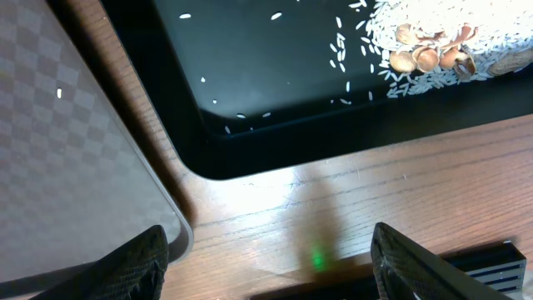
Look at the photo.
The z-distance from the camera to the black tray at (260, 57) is 0.176 m.
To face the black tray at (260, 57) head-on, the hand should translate 0.003 m to the left and 0.052 m up.
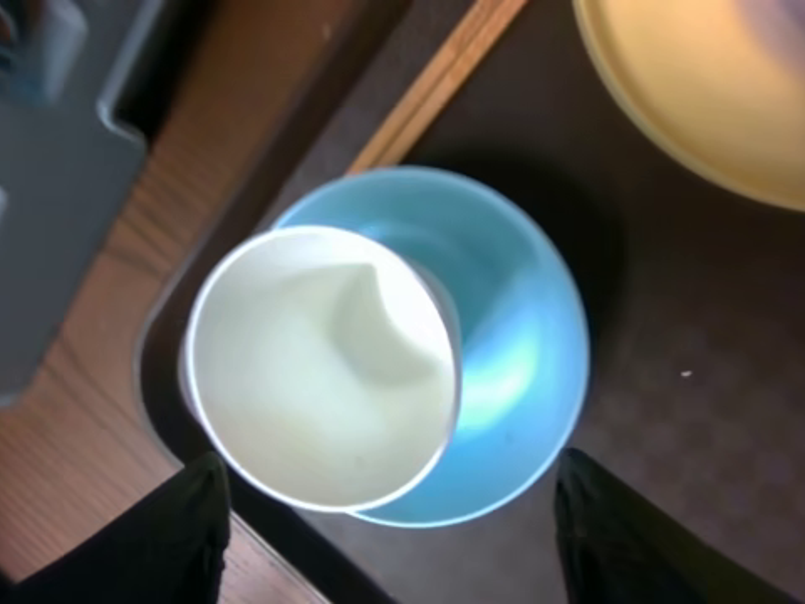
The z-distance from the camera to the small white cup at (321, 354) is 0.213 m.
